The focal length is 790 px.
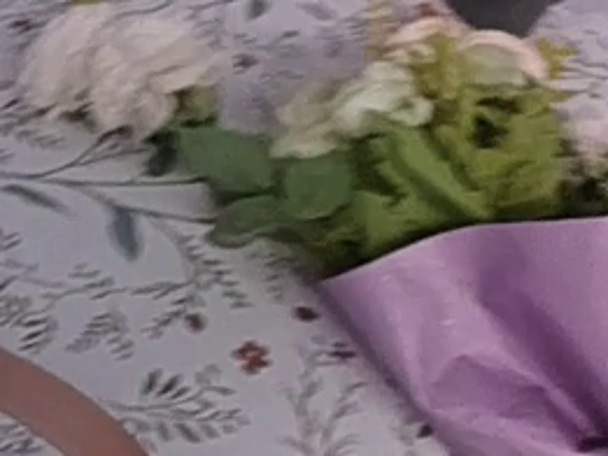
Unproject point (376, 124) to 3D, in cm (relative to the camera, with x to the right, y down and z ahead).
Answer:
(3.4, -4.9, 37.3)

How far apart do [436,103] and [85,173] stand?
0.619ft

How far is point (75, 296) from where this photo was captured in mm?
366

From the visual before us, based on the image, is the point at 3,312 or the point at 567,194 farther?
the point at 567,194

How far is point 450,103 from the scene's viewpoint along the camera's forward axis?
15.39 inches

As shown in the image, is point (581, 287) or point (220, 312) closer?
point (581, 287)

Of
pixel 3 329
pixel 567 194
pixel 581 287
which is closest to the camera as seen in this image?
pixel 581 287

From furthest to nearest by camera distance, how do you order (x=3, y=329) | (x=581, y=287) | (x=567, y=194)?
1. (x=567, y=194)
2. (x=3, y=329)
3. (x=581, y=287)

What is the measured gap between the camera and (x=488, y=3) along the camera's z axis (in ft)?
1.92

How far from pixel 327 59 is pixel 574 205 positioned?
0.762ft

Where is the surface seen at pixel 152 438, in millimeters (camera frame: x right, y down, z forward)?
(-65, 93, 335)

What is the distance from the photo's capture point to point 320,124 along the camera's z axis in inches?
14.53

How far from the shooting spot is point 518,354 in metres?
0.33

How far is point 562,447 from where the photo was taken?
0.32 metres

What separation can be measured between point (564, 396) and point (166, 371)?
0.584ft

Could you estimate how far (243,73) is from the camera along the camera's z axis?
509 mm

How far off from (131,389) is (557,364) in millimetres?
185

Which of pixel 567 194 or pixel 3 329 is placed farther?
pixel 567 194

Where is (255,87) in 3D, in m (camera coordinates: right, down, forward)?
(-0.031, -0.090, 0.504)

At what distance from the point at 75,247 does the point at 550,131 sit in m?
0.25

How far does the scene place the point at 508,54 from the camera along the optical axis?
1.285 feet

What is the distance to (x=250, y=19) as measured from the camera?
55.0 centimetres

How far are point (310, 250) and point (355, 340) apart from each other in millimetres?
52
